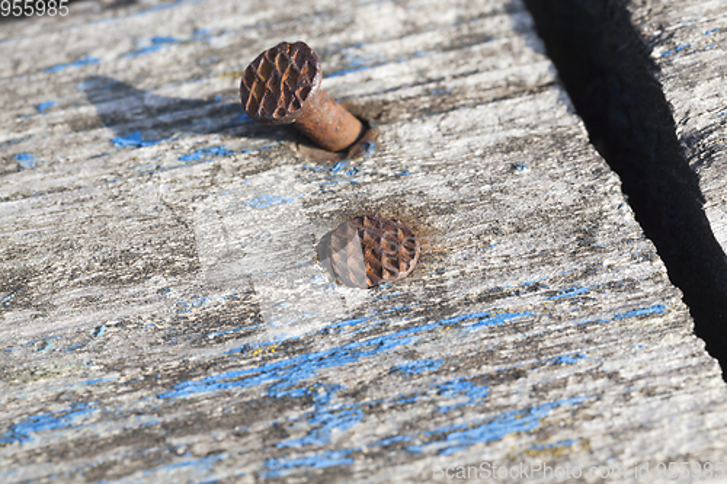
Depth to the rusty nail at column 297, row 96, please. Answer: Approximately 60 millimetres.
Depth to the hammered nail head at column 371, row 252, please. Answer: Approximately 60 millimetres.
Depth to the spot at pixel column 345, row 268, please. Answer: Approximately 60 millimetres.
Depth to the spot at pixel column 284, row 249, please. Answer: Approximately 62 millimetres.
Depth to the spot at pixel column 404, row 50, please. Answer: Approximately 74 millimetres.
